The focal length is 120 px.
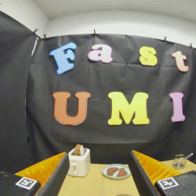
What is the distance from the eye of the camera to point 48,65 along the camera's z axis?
42.76 inches

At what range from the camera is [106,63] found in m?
1.083

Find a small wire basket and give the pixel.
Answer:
(179, 162)

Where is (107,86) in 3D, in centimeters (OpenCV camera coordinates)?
(7.8, -10.9, 102.7)

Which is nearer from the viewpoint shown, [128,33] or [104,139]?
[104,139]

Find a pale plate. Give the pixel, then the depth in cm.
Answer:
(105, 173), 64.1 cm

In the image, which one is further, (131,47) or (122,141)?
(131,47)

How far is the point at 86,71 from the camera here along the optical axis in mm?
1066

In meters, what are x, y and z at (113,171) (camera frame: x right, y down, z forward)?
(0.100, 0.546, 0.655)

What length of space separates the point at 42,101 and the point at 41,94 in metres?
0.070

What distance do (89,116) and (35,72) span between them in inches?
26.77

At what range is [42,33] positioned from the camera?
117.8 cm

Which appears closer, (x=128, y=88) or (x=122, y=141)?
(x=122, y=141)

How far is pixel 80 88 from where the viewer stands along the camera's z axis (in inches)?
40.30

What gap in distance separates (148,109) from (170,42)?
1.018 meters

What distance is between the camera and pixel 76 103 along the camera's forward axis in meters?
0.986

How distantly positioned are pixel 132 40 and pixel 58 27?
95.2cm

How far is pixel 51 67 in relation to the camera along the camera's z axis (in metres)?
1.082

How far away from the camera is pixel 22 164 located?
74.0 cm

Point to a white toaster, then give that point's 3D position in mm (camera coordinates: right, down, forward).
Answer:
[79,163], at (-105, 423, 592)
